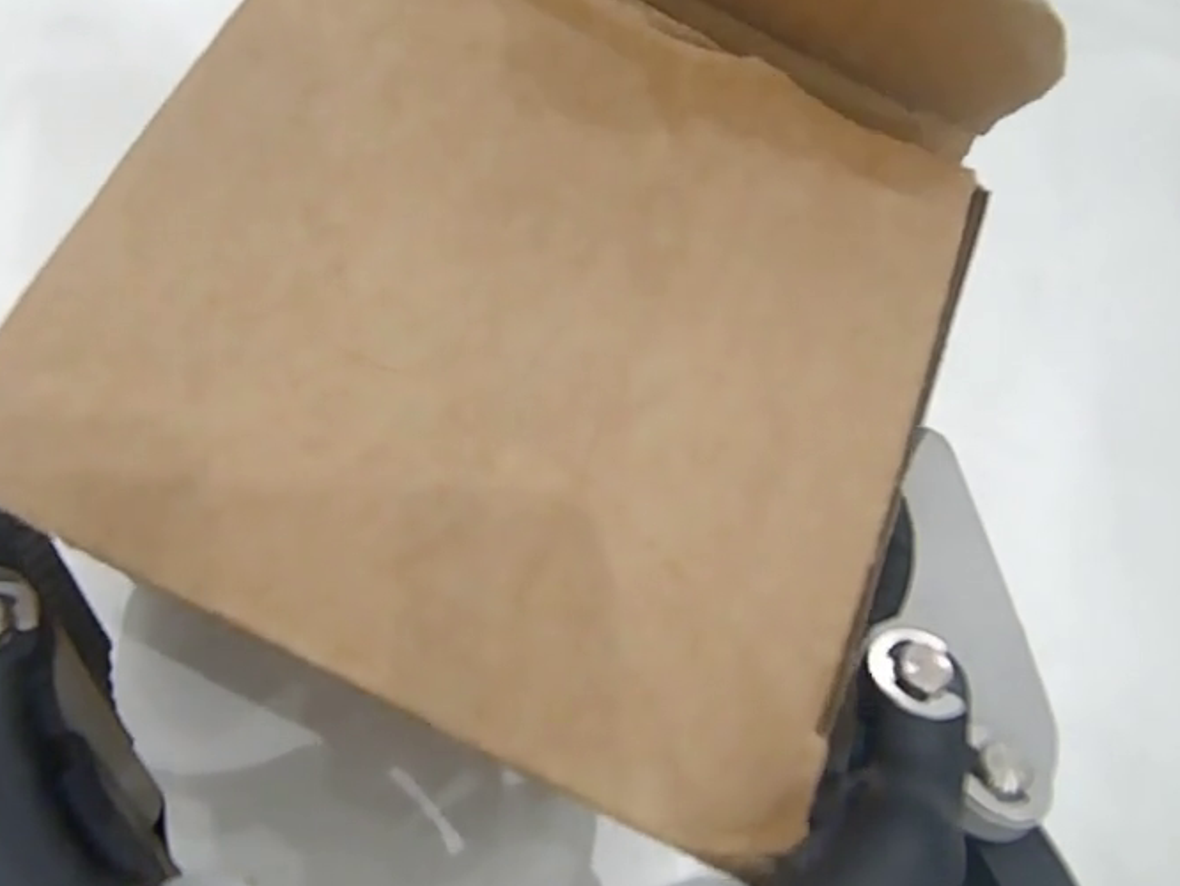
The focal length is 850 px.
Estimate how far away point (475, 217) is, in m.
0.086
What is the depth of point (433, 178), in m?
0.087
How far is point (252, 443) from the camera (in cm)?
7.2
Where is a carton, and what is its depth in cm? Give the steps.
Pixel: (479, 335)
Endpoints: (181, 86), (908, 443)
Size in pixels = sqrt((908 - 181)^2 + (443 - 86)^2) = 810 px
Actual size ≈ 8.3 cm
Distance from the camera = focal length * actual size / size in pixels = 850 * 8.3 / 810 = 8.7 cm
